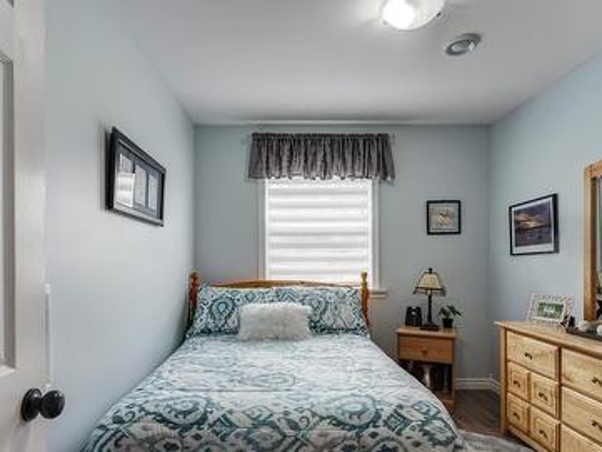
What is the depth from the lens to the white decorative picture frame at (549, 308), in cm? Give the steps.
Edge pixels: (528, 309), (571, 309)
True span parallel to the image plane ≈ 28.8 cm
Apparent span = 571 - 528 = 43 px
Focal length ≈ 410 px
Depth = focal length * true span / apparent span = 410 * 28.8 / 43 = 274.6 cm
